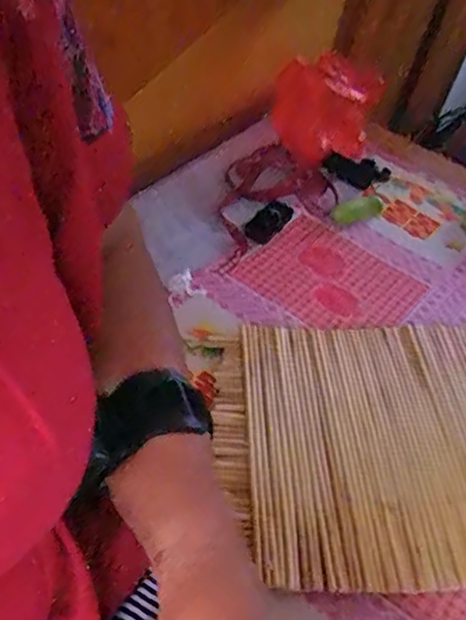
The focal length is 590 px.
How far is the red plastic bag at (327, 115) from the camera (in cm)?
111.6
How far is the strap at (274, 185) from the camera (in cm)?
111.6
